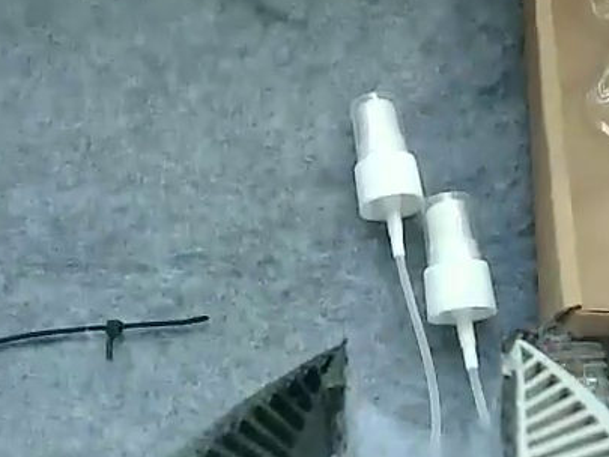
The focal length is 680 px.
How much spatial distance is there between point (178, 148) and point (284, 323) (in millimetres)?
80

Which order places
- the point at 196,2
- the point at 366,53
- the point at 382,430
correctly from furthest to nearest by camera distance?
the point at 196,2, the point at 366,53, the point at 382,430

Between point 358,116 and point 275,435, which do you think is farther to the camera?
point 358,116

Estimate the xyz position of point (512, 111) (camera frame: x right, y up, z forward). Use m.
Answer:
(0.075, 0.042, 0.243)

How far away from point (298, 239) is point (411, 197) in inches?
1.77

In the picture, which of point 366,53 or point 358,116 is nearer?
point 358,116

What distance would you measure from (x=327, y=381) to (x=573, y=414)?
0.137 feet

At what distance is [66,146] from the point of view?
0.273 m

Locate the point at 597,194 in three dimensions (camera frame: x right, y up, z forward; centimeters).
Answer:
(10.0, 1.2, 22.6)

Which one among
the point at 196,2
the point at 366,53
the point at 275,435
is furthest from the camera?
the point at 196,2

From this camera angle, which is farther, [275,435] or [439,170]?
[439,170]

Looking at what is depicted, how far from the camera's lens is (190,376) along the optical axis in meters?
0.236

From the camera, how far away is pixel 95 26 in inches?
11.30

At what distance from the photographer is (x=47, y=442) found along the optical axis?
23.9cm

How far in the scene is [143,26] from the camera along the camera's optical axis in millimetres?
283

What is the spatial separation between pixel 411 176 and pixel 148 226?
9.9 centimetres

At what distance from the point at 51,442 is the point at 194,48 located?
15.4cm

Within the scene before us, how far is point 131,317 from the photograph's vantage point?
0.247 m

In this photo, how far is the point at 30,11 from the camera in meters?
0.295

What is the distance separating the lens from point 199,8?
0.921 ft

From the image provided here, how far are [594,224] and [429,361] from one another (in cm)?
7.3

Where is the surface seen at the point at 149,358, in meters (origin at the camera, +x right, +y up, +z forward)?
(-0.054, -0.045, 0.241)

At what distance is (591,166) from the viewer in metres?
0.229
